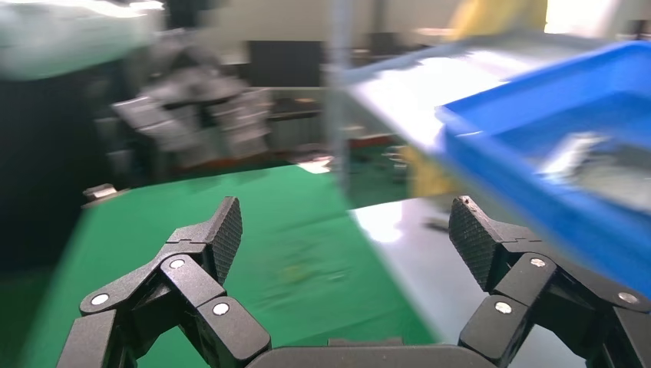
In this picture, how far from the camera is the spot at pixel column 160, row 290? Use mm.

95

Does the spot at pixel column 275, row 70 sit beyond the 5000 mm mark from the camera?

Nope.

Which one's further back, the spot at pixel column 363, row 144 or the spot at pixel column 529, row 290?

spot at pixel column 363, row 144

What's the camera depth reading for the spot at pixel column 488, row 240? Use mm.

118

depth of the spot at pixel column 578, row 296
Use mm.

91

